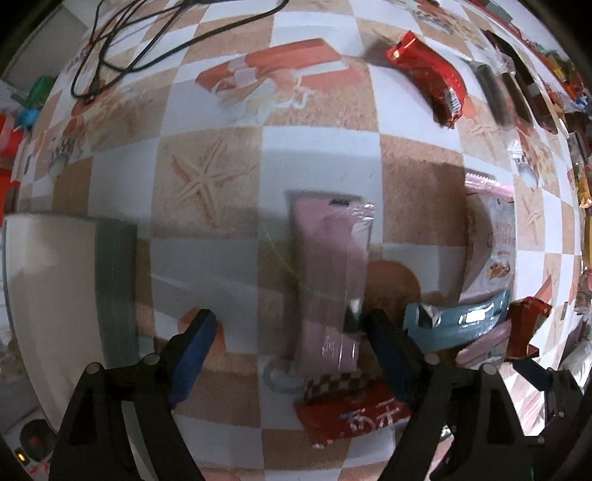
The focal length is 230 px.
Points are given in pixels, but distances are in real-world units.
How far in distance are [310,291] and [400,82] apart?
14.7cm

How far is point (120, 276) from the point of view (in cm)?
10.1

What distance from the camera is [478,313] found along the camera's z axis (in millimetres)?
103

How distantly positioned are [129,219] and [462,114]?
0.226m

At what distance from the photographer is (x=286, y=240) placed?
0.115 meters

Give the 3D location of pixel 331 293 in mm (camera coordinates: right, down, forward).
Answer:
(19, 19, 104)

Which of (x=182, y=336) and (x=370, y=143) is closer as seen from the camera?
(x=182, y=336)

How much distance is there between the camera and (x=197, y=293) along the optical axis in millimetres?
117

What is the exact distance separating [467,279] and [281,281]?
0.361 ft

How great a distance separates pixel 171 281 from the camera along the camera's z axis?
11.6cm

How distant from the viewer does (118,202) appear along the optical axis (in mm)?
114

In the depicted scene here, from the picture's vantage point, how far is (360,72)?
108 millimetres

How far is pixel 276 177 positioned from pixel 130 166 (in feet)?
0.318

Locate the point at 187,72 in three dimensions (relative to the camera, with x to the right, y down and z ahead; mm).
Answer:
(-72, -125, 108)

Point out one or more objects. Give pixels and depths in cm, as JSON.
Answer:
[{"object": "checked tabletop", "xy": [207, 111], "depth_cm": 11.0}, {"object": "pink wafer pack", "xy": [327, 266], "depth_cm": 10.5}]

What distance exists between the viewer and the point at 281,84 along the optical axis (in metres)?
0.109

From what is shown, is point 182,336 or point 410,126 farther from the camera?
point 410,126
